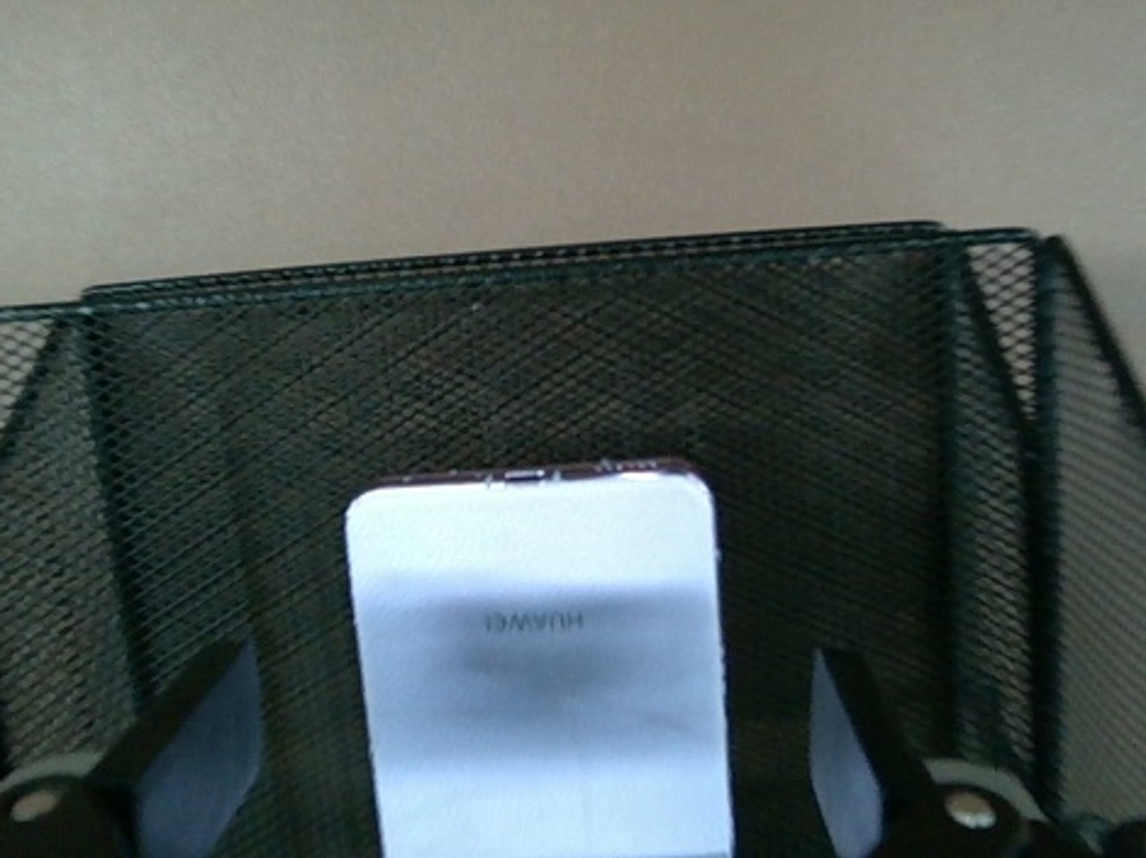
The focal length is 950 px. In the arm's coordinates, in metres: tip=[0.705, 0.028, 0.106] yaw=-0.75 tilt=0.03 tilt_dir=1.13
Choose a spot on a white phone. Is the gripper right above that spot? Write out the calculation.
White phone: at (537, 605)
Going straight down, the gripper lands at: (551, 616)
Gap right in the image ≈ -0.003 m
Gap up in the image ≈ 0.002 m
Image right, in the arm's axes = (cos(yaw), sin(yaw)) = (cos(-0.75), sin(-0.75)) = (0.732, -0.682)
Image up, in the arm's axes = (-sin(yaw), cos(yaw)) = (0.682, 0.732)
Move = gap right × image right + gap up × image up = -0.003 × (0.732, -0.682) + 0.002 × (0.682, 0.732) = (-0.001, 0.004) m
Target = tip + move = (0.705, 0.028) + (-0.001, 0.004) = (0.704, 0.032) m
Distance to move = √((-0.001)² + 0.004²) = 0.004 m
Lined up (within 0.02 m)? 0.004 < 0.02, so yes
